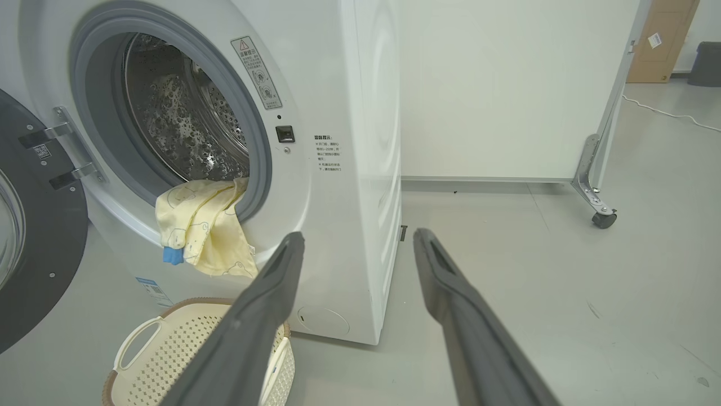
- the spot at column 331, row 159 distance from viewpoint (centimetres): 35.0
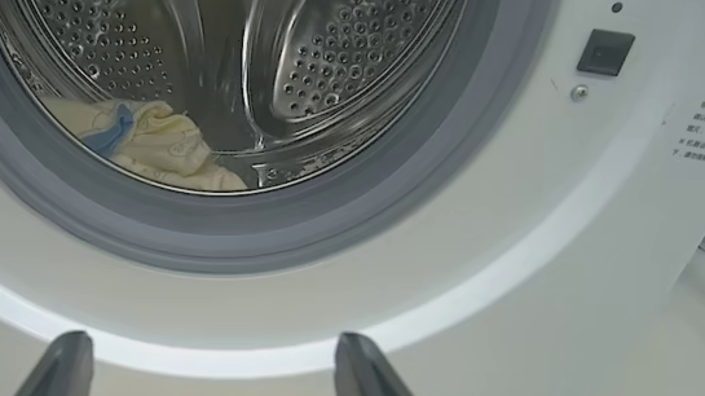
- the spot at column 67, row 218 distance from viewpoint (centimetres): 37.9
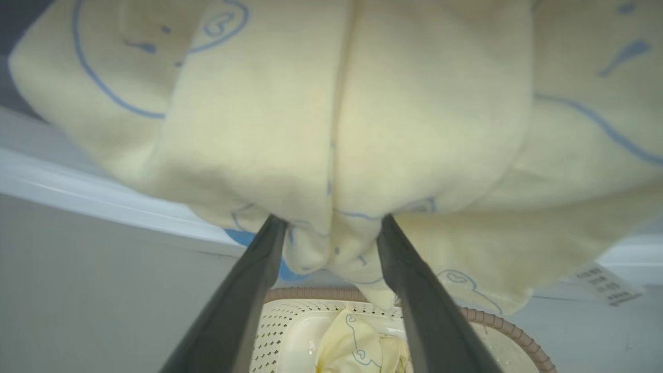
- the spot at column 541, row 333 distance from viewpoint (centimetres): 32.3
